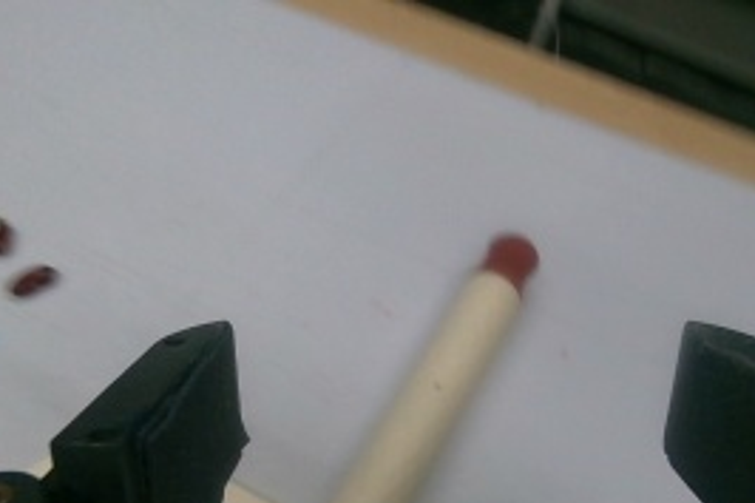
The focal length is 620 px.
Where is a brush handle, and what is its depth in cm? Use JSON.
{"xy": [373, 498], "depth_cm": 19.2}
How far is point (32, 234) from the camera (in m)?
0.233
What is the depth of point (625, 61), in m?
1.537
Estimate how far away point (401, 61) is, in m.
0.353
